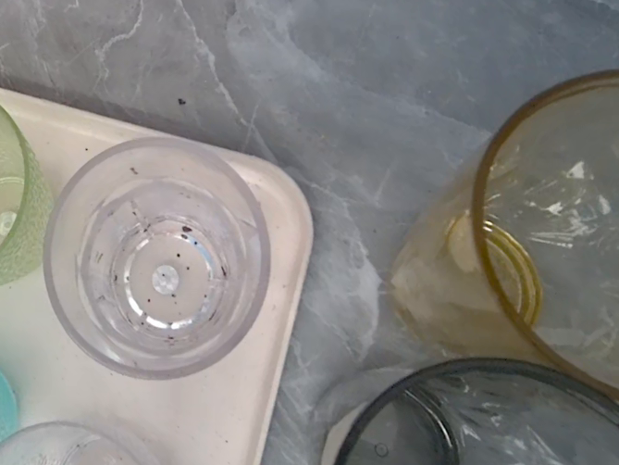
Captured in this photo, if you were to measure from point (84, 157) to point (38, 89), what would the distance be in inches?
1.97

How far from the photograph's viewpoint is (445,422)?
0.317m

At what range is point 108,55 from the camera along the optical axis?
33.2cm

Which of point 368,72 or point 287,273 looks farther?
point 368,72

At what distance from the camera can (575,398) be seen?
191 millimetres

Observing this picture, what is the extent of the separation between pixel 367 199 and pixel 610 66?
0.128 meters

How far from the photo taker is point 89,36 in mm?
332

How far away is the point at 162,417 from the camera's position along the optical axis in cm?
30.3

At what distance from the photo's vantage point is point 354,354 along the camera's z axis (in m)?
0.326

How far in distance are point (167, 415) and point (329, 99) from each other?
0.171 meters

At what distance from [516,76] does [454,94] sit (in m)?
0.030

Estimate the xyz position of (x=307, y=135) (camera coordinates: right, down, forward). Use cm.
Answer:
(-0.3, -4.7, 34.0)

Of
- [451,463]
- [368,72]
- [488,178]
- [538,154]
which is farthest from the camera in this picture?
[368,72]

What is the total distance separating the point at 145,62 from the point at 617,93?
21.4 centimetres

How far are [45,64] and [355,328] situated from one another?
0.209m

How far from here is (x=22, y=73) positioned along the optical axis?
32.3 cm

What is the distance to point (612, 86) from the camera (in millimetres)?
206

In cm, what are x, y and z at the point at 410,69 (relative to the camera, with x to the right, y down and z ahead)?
(4.6, -7.9, 35.3)

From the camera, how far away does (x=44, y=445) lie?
20.2 cm

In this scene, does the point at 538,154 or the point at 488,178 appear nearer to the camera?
the point at 488,178

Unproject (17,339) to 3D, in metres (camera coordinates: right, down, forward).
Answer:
(-0.146, 0.054, 0.298)

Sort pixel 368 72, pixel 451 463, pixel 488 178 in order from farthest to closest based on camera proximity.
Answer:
pixel 368 72
pixel 451 463
pixel 488 178

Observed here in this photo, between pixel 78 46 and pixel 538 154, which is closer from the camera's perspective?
pixel 538 154
